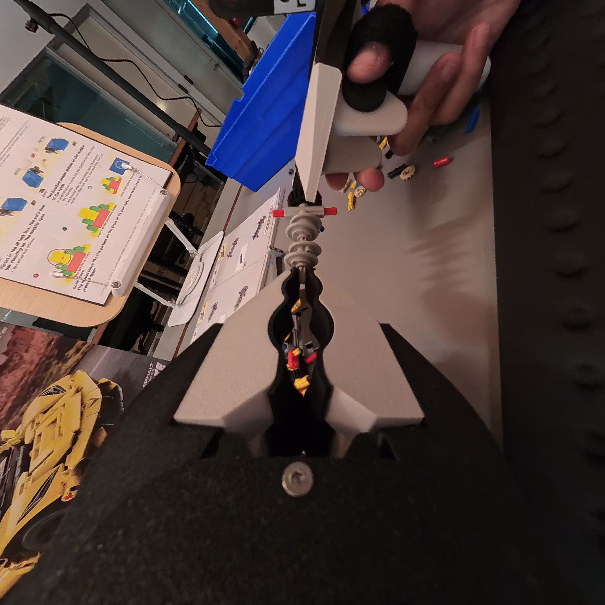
<question>The spot at (376, 434) is how far from the camera? Say it as you would aloud.</question>
<answer>sixty-two millimetres</answer>
<question>How much farther away does the spot at (96, 123) sit than the spot at (317, 193)? Say it as you would aloud.</question>
<answer>three thousand three hundred three millimetres</answer>
<question>which of the spot at (521, 199) and the spot at (275, 20) does the camera see from farther away</question>
<answer>the spot at (275, 20)</answer>
<question>Report the point-to-point distance between the spot at (521, 199) and the spot at (260, 226). Say it as you would aloud.</question>
<answer>three hundred forty-nine millimetres</answer>
<question>Estimate the extra distance from the camera to the spot at (260, 226) compared with the spot at (190, 359). Say it as you would aloud.</question>
<answer>three hundred thirty-five millimetres</answer>
